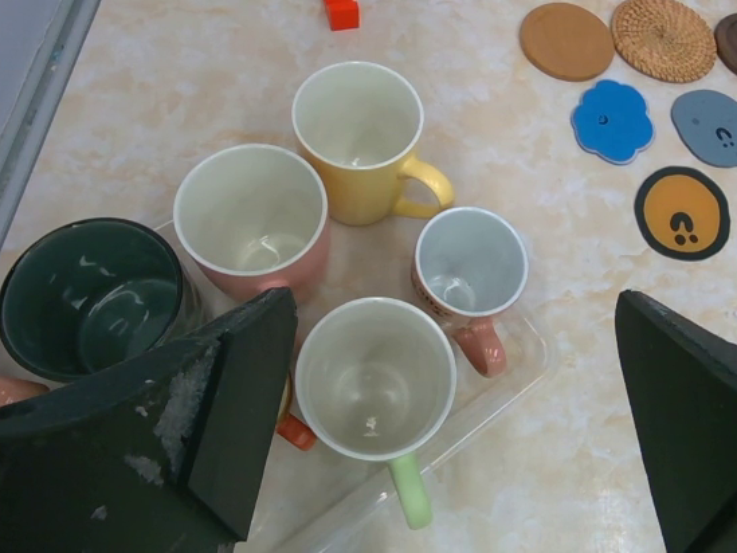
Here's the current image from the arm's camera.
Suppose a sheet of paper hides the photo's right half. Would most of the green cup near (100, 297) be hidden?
no
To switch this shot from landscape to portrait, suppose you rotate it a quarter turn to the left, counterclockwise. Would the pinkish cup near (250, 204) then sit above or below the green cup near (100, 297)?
above
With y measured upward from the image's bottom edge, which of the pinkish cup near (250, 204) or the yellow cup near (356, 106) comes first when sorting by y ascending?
the pinkish cup
